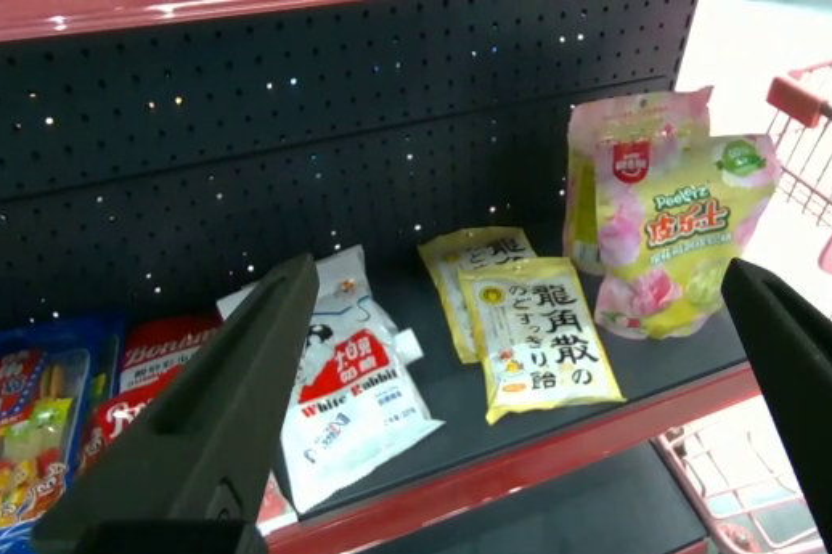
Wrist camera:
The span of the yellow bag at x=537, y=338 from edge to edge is 4.8 inches.
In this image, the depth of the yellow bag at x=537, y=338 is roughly 20.7 inches.
